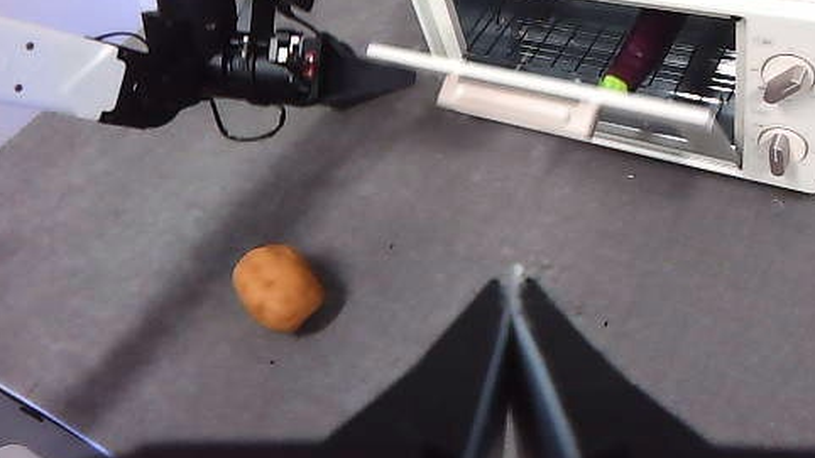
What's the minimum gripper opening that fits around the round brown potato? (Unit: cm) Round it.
8
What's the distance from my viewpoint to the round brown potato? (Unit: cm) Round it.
63
